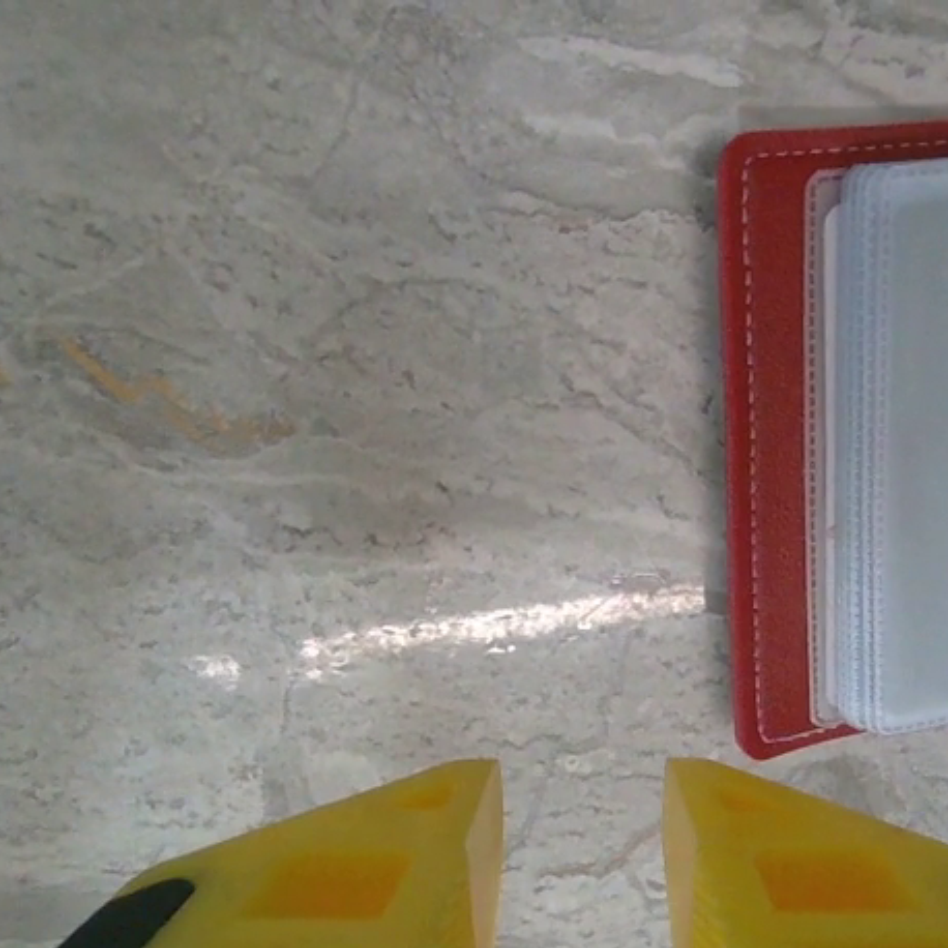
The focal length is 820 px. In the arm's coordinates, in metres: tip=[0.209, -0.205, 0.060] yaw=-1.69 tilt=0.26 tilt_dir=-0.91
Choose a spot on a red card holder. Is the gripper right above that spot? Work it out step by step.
Red card holder: pixel (771, 166)
Spot straight below the gripper: (528, 629)
Gap right in the image ≈ 0.035 m
Gap up in the image ≈ 0.074 m
Image right, in the arm's axes = (cos(yaw), sin(yaw)) = (cos(-1.69), sin(-1.69)) = (-0.119, -0.993)
Image up, in the arm's axes = (-sin(yaw), cos(yaw)) = (0.993, -0.119)
Move = gap right × image right + gap up × image up = 0.035 × (-0.119, -0.993) + 0.074 × (0.993, -0.119) = (0.069, -0.044) m
Target = tip + move = (0.209, -0.205) + (0.069, -0.044) = (0.278, -0.249) m
Length of the move = √(0.069² + (-0.044)²) = 0.082 m
Lined up (within 0.02 m)? 0.082 ≥ 0.02, so no
